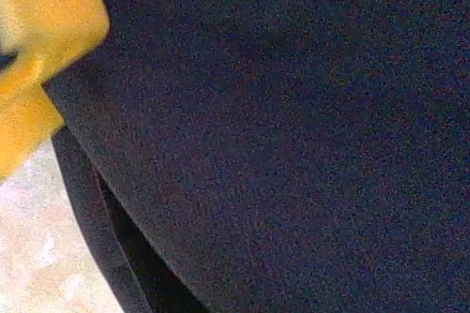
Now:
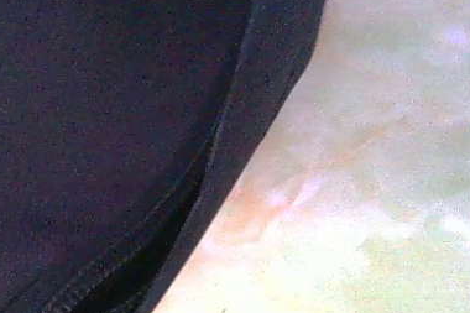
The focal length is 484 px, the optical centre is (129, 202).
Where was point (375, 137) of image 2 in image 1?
out of view
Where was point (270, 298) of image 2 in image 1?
out of view
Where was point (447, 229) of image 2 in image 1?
out of view
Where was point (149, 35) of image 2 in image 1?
out of view
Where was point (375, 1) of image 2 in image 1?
out of view
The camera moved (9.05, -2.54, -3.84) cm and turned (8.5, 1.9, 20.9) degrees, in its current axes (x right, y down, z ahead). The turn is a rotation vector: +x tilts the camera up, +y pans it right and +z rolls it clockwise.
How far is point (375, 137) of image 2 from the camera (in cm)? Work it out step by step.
In image 1: out of view, so can't triangulate
Depth ≈ 16.8 cm
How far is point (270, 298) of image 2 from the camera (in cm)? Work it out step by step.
In image 1: out of view, so can't triangulate
Depth ≈ 17.7 cm
